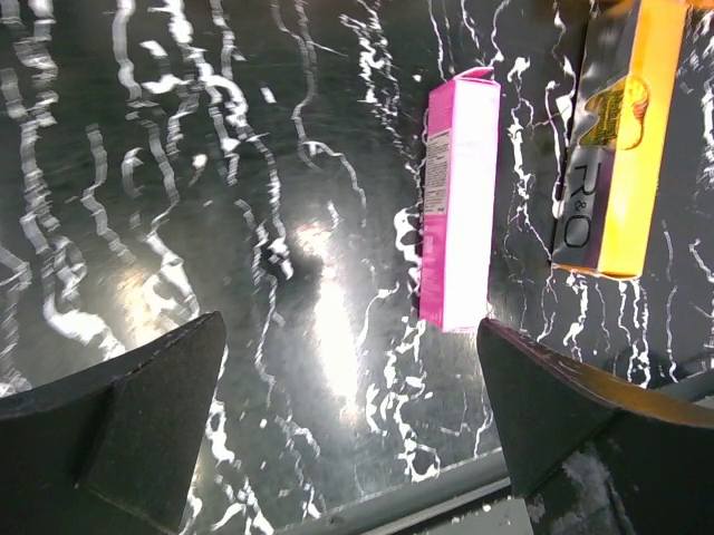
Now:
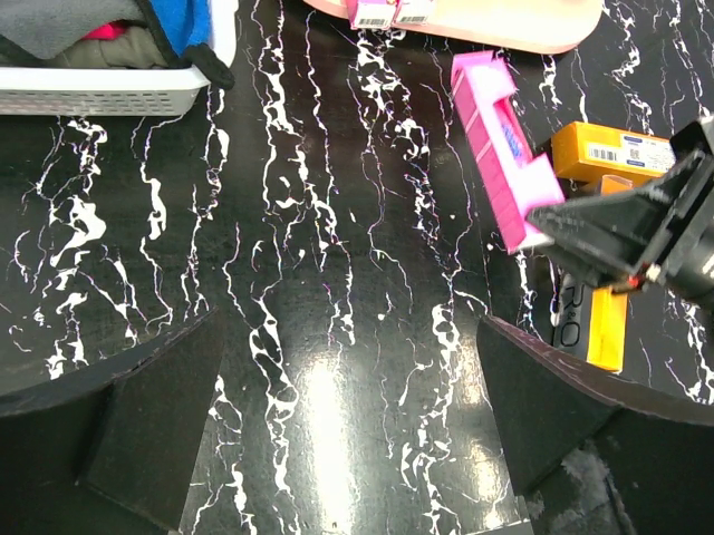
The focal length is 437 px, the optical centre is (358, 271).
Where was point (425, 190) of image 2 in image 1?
[375, 39]
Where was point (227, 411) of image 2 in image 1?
hidden
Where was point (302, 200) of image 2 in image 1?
[188, 76]
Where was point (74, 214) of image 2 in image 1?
out of view
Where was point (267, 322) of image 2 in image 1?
[167, 265]
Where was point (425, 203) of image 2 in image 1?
[376, 61]
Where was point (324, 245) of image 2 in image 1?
[231, 144]
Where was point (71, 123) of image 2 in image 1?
out of view
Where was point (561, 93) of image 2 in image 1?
out of view
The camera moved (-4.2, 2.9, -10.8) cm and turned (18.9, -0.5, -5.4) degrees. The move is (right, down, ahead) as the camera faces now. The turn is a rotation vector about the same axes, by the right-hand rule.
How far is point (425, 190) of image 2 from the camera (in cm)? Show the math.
In image 1: (375, 39)
Lens distortion: small
Without the rotation = (375, 39) rotated by (-18.9, 0.5, 5.4) degrees = (390, 203)
Disparity in x = 390 - 425 = -35 px
Pixels from centre = 390 - 358 = 32 px
Depth = (focal length · move right - pixels from centre · move ahead) / disparity = (437 · (-4.2) - 32 · (-10.8)) / (-35) = (-1835.4 - (-345.6)) / (-35) = -1489.8 / (-35) = 42.6 cm
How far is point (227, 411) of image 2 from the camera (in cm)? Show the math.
In image 1: hidden, so can't triangulate
Depth by eye ≈ 34.4 cm
